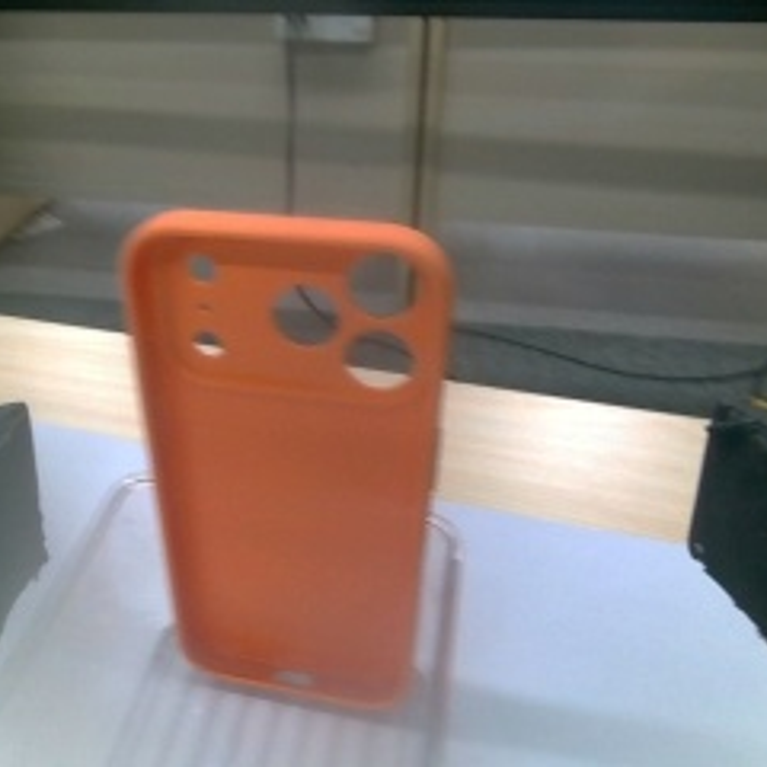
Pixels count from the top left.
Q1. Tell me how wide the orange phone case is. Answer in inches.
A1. 2.9 inches

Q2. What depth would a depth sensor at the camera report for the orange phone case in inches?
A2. 7.2 inches

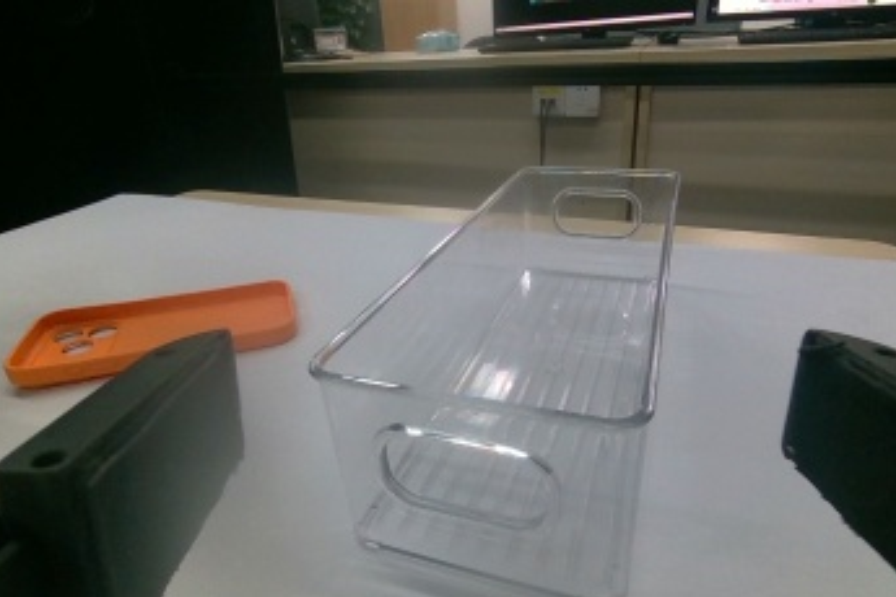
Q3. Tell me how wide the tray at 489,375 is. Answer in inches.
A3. 3.9 inches

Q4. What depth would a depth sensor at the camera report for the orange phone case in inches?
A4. 13.4 inches

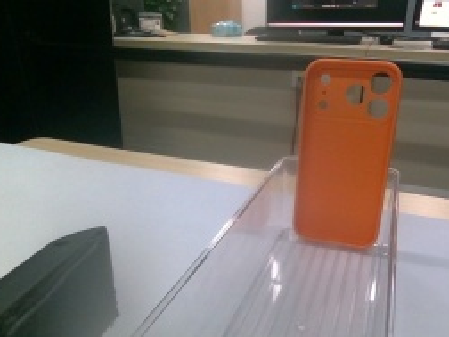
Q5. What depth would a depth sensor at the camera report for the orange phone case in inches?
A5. 12.0 inches

